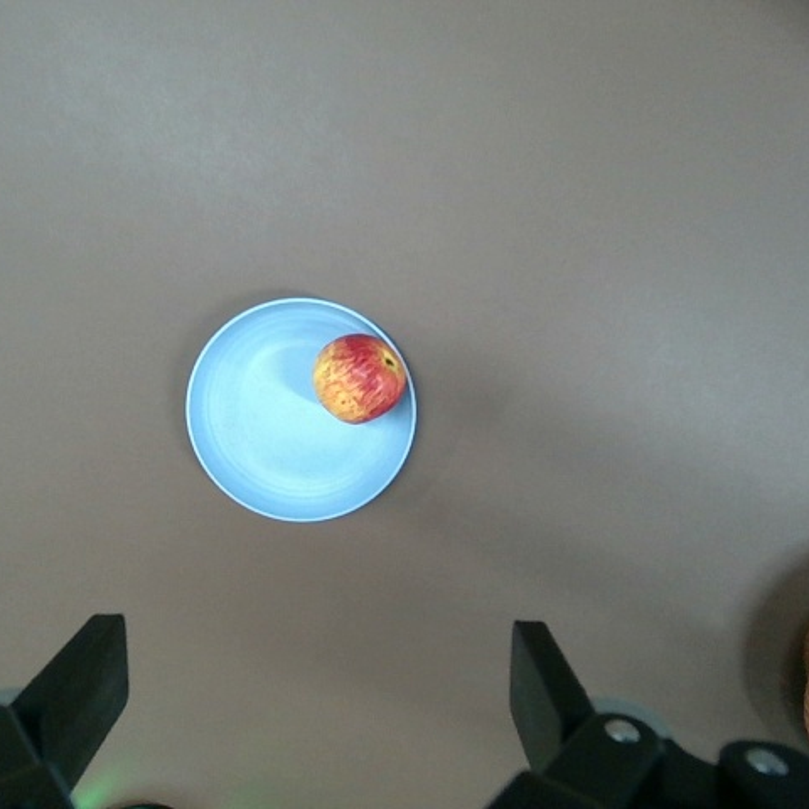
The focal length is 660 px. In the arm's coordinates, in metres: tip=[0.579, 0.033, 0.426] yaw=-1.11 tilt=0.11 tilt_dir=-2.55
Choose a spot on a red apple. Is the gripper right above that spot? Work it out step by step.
Red apple: at (361, 376)
Where the gripper would land: (341, 403)
Error right in the picture ~ 0.016 m
Error up in the picture ~ 0.021 m
Picture right, in the arm's axes = (cos(yaw), sin(yaw)) = (cos(-1.11), sin(-1.11)) = (0.445, -0.896)
Picture up, in the arm's axes = (-sin(yaw), cos(yaw)) = (0.896, 0.445)
Move = error right * picture right + error up * picture up = 0.016 * (0.445, -0.896) + 0.021 * (0.896, 0.445) = (0.026, -0.005) m
Target = tip + move = (0.579, 0.033) + (0.026, -0.005) = (0.605, 0.028) m
Length of the move = sqrt(0.026**2 + (-0.005)**2) = 0.026 m
Lined up (within 0.02 m)? 0.026 >= 0.02, so no
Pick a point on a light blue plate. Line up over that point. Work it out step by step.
Light blue plate: at (258, 442)
Where the gripper would land: (341, 403)
Error right in the picture ~ -0.077 m
Error up in the picture ~ -0.047 m
Picture right, in the arm's axes = (cos(yaw), sin(yaw)) = (cos(-1.11), sin(-1.11)) = (0.445, -0.896)
Picture up, in the arm's axes = (-sin(yaw), cos(yaw)) = (0.896, 0.445)
Move = error right * picture right + error up * picture up = -0.077 * (0.445, -0.896) + (-0.047) * (0.896, 0.445) = (-0.076, 0.048) m
Target = tip + move = (0.579, 0.033) + (-0.076, 0.048) = (0.503, 0.081) m
Length of the move = sqrt((-0.076)**2 + 0.048**2) = 0.090 m
Lined up already (within 0.02 m)? 0.090 >= 0.02, so no
